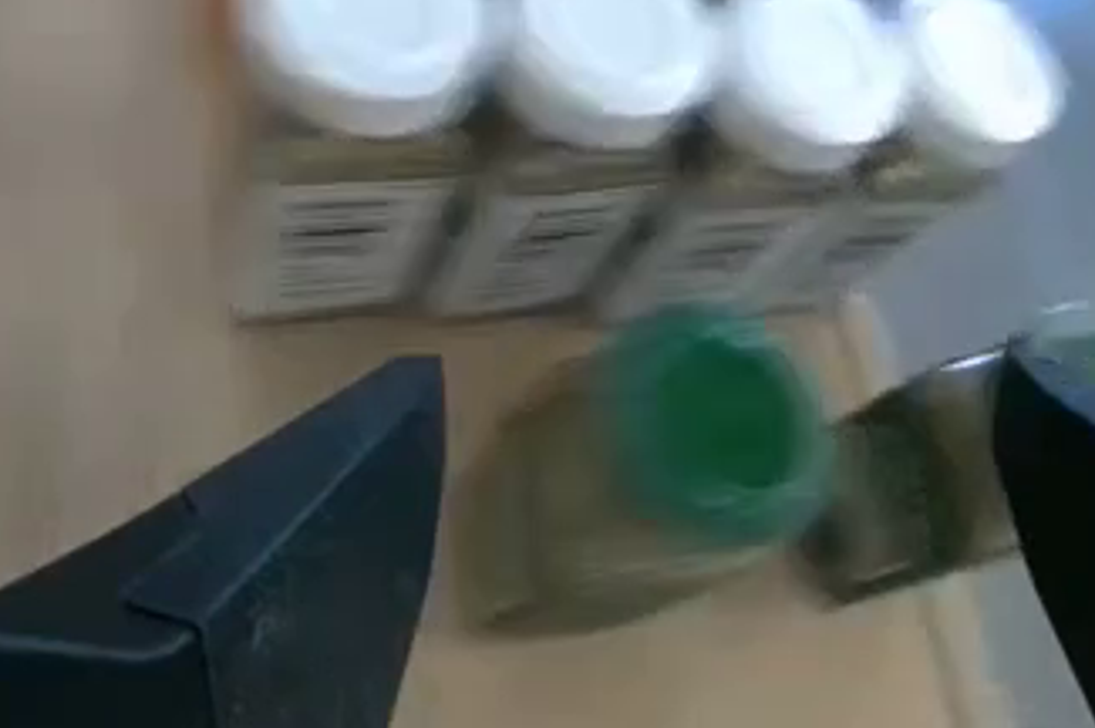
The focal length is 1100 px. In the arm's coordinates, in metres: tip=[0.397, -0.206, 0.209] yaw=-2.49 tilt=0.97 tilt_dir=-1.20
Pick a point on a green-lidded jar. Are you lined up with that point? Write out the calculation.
Green-lidded jar: pixel (651, 476)
Going straight down, the gripper lands at: (342, 700)
Error right in the image ≈ 0.022 m
Error up in the image ≈ 0.017 m
Image right, in the arm's axes = (cos(yaw), sin(yaw)) = (cos(-2.49), sin(-2.49)) = (-0.795, -0.606)
Image up, in the arm's axes = (-sin(yaw), cos(yaw)) = (0.606, -0.795)
Move = error right × image right + error up × image up = 0.022 × (-0.795, -0.606) + 0.017 × (0.606, -0.795) = (-0.007, -0.027) m
Target = tip + move = (0.397, -0.206) + (-0.007, -0.027) = (0.390, -0.233) m
Distance to move = √((-0.007)² + (-0.027)²) = 0.028 m
Lined up (within 0.02 m)? 0.028 ≥ 0.02, so no
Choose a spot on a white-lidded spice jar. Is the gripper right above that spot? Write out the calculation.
White-lidded spice jar: pixel (810, 79)
Going straight down, the gripper lands at: (342, 700)
Error right in the image ≈ 0.055 m
Error up in the image ≈ 0.103 m
Image right, in the arm's axes = (cos(yaw), sin(yaw)) = (cos(-2.49), sin(-2.49)) = (-0.795, -0.606)
Image up, in the arm's axes = (-sin(yaw), cos(yaw)) = (0.606, -0.795)
Move = error right × image right + error up × image up = 0.055 × (-0.795, -0.606) + 0.103 × (0.606, -0.795) = (0.019, -0.115) m
Target = tip + move = (0.397, -0.206) + (0.019, -0.115) = (0.416, -0.321) m
Distance to move = √(0.019² + (-0.115)²) = 0.117 m
Lined up (within 0.02 m)? 0.117 ≥ 0.02, so no
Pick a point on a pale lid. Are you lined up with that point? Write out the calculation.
Pale lid: pixel (358, 1)
Going straight down, the gripper lands at: (342, 700)
Error right in the image ≈ -0.038 m
Error up in the image ≈ 0.096 m
Image right, in the arm's axes = (cos(yaw), sin(yaw)) = (cos(-2.49), sin(-2.49)) = (-0.795, -0.606)
Image up, in the arm's axes = (-sin(yaw), cos(yaw)) = (0.606, -0.795)
Move = error right × image right + error up × image up = -0.038 × (-0.795, -0.606) + 0.096 × (0.606, -0.795) = (0.088, -0.053) m
Target = tip + move = (0.397, -0.206) + (0.088, -0.053) = (0.485, -0.259) m
Distance to move = √(0.088² + (-0.053)²) = 0.103 m
Lined up (within 0.02 m)? 0.103 ≥ 0.02, so no
